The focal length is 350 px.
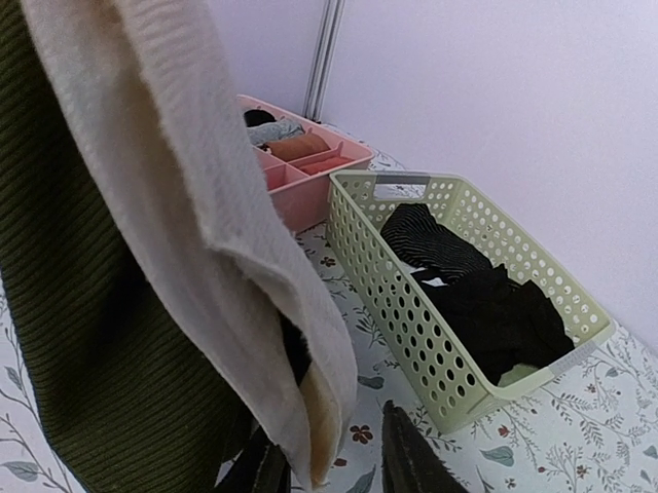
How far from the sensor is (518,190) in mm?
506

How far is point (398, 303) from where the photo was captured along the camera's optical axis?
282mm

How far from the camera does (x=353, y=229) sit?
0.34 metres

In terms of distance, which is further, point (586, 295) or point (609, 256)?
point (609, 256)

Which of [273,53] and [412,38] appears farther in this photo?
[273,53]

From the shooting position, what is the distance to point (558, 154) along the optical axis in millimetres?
439

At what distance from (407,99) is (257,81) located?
0.32m

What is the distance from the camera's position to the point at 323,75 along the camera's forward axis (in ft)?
2.51

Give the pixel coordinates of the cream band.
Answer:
(246,276)

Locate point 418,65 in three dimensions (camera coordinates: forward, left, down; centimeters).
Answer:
(58.0, -16.4, -33.3)

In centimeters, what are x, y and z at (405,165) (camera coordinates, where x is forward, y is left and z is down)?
(67.1, -14.8, -15.5)

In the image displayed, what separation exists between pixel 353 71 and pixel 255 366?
75.4 centimetres

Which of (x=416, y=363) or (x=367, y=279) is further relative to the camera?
(x=367, y=279)

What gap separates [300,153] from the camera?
1.463 ft

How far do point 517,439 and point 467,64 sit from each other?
1.798ft

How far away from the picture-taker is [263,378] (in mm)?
69

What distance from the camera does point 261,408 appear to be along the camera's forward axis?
0.07m

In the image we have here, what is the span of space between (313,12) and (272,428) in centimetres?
81.6
